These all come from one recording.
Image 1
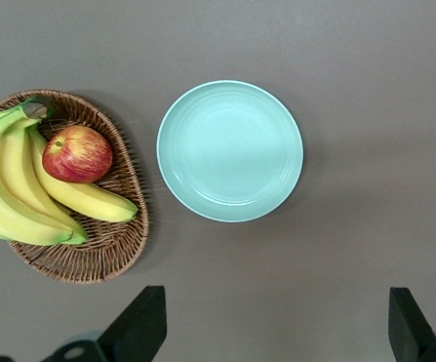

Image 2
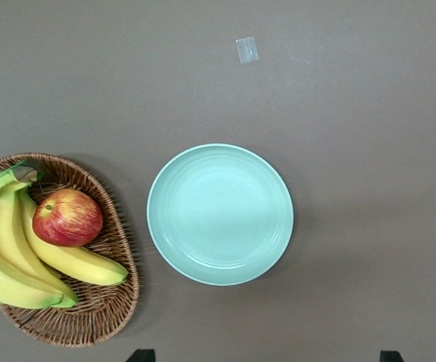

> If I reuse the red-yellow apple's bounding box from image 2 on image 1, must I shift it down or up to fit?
up
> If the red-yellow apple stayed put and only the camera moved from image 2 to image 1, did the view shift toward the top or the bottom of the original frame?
the bottom
